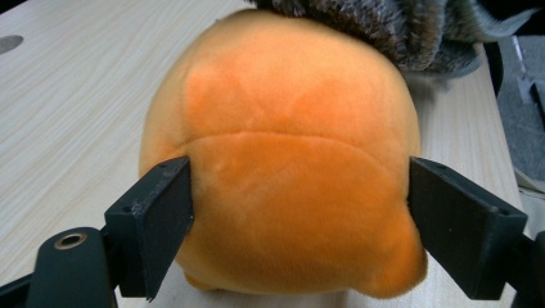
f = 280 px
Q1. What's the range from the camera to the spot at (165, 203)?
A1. About 6.8 centimeters

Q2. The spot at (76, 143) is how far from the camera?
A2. About 21.6 centimeters

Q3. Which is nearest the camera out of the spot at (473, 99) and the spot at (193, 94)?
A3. The spot at (193, 94)

